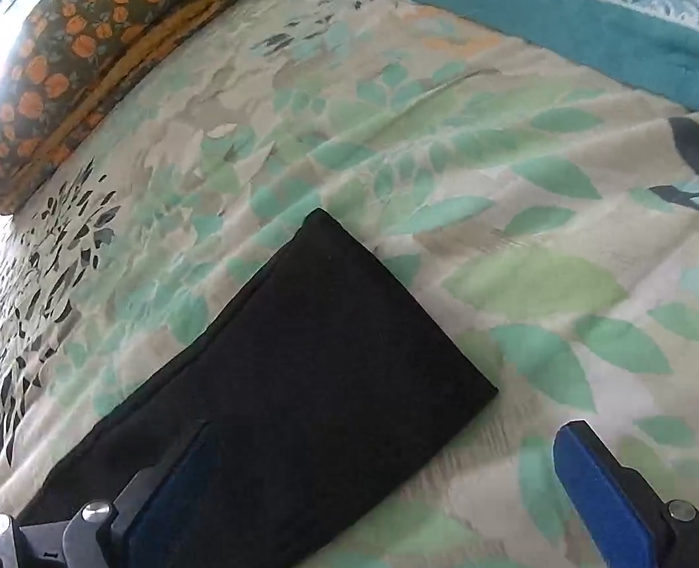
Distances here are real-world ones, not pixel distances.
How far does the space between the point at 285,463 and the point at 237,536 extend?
0.045 meters

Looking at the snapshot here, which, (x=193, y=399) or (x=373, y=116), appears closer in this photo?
(x=193, y=399)

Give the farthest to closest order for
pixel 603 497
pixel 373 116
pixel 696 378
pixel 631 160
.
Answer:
pixel 373 116
pixel 631 160
pixel 696 378
pixel 603 497

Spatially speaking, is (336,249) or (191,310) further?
(191,310)

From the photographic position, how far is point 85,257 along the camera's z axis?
0.376 meters

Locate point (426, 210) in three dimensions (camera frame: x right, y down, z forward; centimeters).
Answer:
(3.6, -3.5, 18.8)

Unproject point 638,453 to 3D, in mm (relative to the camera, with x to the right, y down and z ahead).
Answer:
(94, 55, 99)

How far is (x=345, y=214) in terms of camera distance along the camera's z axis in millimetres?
211

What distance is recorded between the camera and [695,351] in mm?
103

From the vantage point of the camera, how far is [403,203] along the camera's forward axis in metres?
0.197

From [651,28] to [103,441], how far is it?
1.403ft

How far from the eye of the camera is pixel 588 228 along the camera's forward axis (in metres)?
0.145

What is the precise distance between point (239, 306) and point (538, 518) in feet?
0.578

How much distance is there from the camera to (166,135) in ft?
1.290

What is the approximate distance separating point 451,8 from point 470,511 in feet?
1.175

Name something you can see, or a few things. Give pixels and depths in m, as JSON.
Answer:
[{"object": "orange-flowered pillow", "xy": [130, 22], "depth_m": 0.486}, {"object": "sheet", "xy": [578, 285], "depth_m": 0.137}]

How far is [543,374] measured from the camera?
0.129m

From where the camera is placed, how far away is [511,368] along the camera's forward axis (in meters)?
0.135
